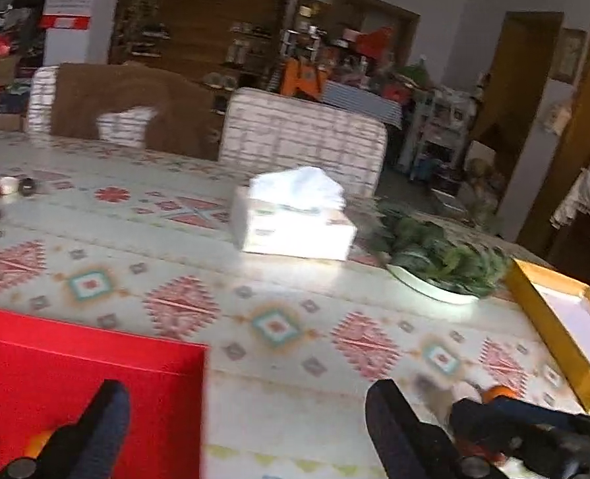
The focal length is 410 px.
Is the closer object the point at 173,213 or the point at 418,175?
the point at 173,213

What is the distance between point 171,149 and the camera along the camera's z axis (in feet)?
2.991

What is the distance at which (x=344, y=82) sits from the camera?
9.473 feet

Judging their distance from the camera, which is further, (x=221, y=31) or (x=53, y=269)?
(x=221, y=31)

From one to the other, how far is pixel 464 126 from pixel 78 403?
4.160 meters

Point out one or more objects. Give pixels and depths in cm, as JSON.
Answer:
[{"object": "patterned table", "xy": [134, 243], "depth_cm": 43.3}]

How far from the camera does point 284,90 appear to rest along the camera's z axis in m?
2.459

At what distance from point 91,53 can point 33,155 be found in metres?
2.076

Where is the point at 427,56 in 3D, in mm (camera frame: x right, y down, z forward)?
(1604, -2182, 4296)

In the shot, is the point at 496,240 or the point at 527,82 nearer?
the point at 496,240

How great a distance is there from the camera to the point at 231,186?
65.6cm

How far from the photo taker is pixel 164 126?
893 mm

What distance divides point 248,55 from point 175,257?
3.250 meters

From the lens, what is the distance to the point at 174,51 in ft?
11.054

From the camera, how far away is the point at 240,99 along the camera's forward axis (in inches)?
36.14

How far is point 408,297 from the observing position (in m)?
0.494

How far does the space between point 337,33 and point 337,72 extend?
1.473 feet

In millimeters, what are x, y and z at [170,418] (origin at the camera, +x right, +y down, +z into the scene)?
(-84, 123, 250)
